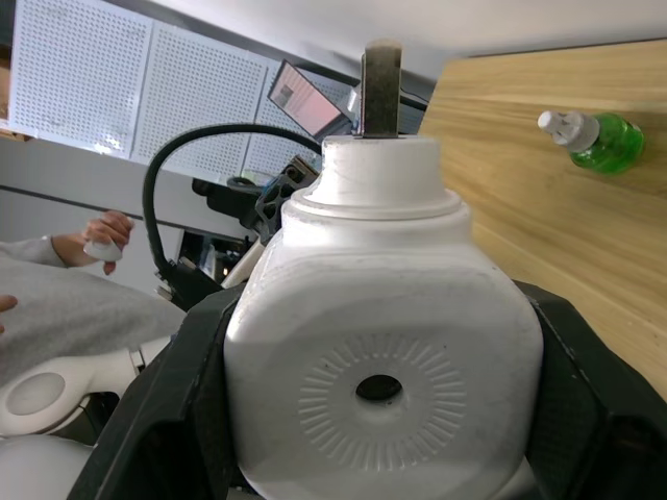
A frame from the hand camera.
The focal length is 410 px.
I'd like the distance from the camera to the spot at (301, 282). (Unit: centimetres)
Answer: 6.5 centimetres
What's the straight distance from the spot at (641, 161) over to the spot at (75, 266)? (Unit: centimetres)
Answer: 91.4 centimetres
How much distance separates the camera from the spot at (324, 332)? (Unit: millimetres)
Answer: 66 millimetres
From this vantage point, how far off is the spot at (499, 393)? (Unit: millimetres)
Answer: 70 millimetres
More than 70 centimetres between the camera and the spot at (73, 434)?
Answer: No
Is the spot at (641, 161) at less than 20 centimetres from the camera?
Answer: No
